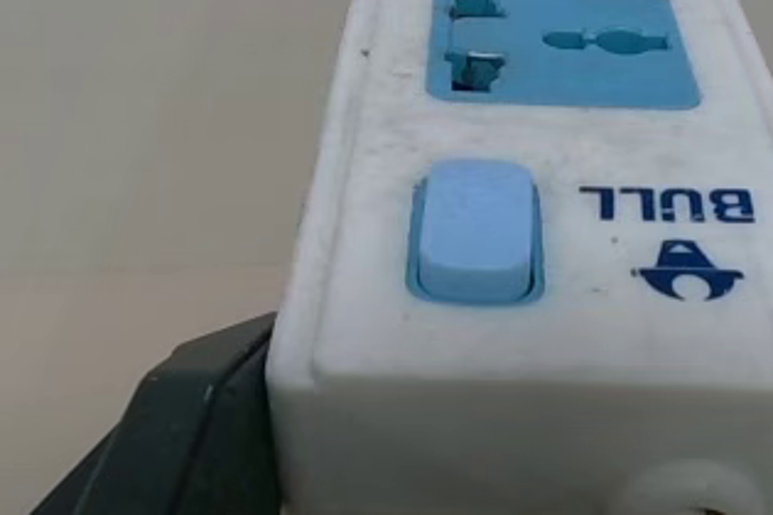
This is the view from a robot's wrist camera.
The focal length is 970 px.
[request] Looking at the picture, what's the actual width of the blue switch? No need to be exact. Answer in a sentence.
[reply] A gripper closing on the blue switch needs an opening of about 0.01 m.
